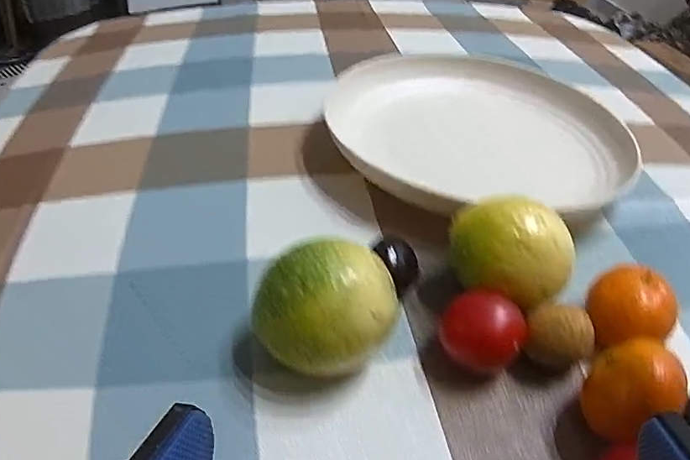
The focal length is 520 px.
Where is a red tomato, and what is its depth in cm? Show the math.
Position in the image: (481, 331)
Edges: (445, 310), (519, 352)
Size in the image = sqrt((519 - 445)**2 + (352 - 310)**2) = 85 px
Physical size ~ 3.2 cm
Depth = focal length * physical size / size in the image = 520 * 3.2 / 85 = 19.6 cm
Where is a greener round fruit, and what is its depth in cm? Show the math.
Position in the image: (322, 309)
Edges: (279, 360), (371, 250)
Size in the image = sqrt((371 - 279)**2 + (360 - 250)**2) = 143 px
Physical size ~ 4.9 cm
Depth = focal length * physical size / size in the image = 520 * 4.9 / 143 = 17.8 cm
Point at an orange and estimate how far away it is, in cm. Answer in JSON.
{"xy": [635, 381], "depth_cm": 16.2}
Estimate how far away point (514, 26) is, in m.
0.555
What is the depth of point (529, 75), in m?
0.374
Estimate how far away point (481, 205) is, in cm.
21.3
